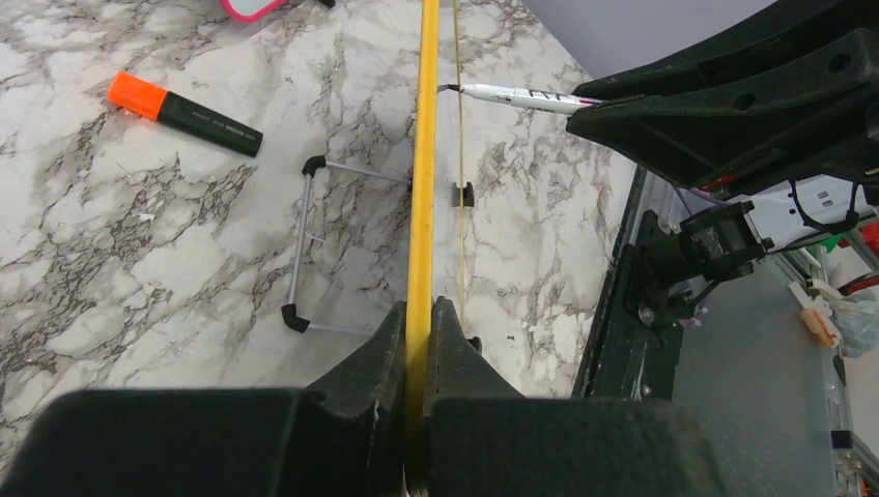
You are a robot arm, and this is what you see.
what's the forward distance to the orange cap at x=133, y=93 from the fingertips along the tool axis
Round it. Roughly 0.21 meters
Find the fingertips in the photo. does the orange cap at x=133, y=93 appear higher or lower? Higher
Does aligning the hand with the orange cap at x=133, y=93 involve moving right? No
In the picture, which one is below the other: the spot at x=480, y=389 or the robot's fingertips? The spot at x=480, y=389
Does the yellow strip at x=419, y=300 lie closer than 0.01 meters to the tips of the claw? No
